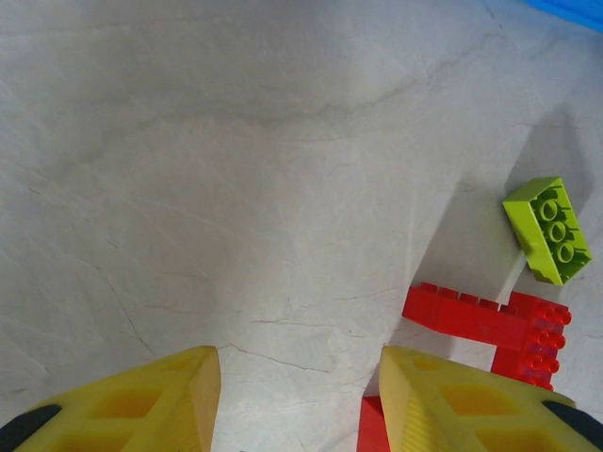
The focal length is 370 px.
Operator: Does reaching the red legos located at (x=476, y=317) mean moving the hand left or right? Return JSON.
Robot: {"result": "right"}
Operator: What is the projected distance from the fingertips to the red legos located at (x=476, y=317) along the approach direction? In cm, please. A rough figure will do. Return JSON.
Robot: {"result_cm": 9}
